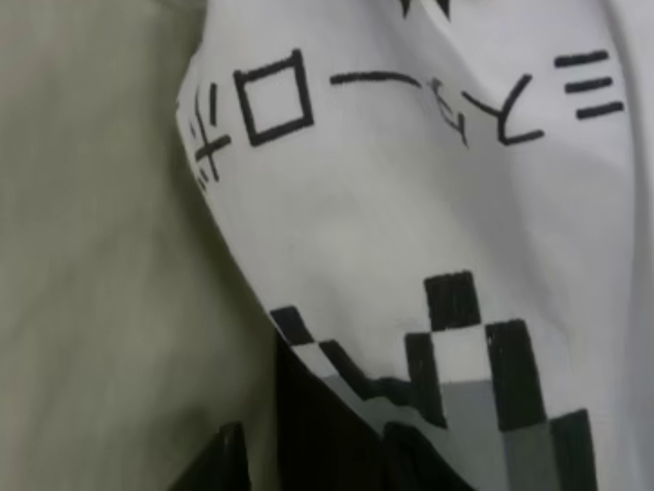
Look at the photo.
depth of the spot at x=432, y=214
0.09 m
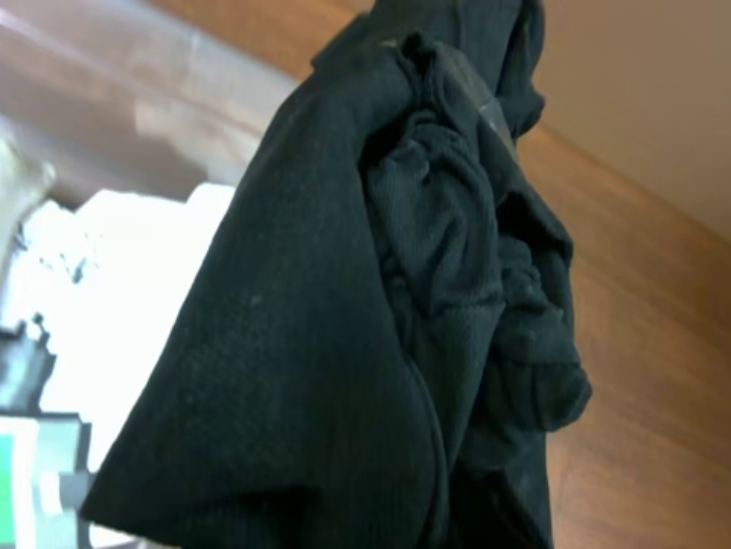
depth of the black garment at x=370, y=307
0.07 m
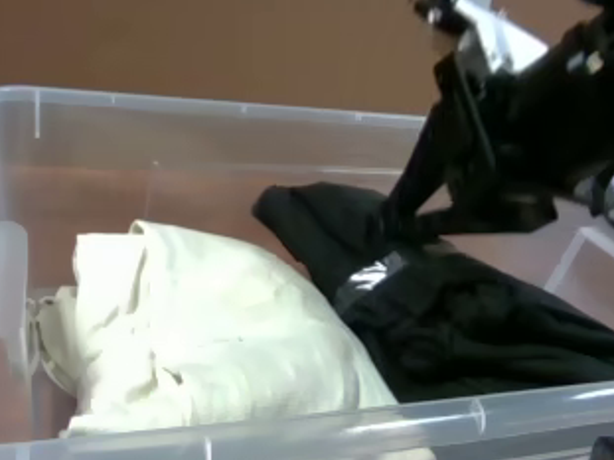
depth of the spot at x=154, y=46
0.56 m
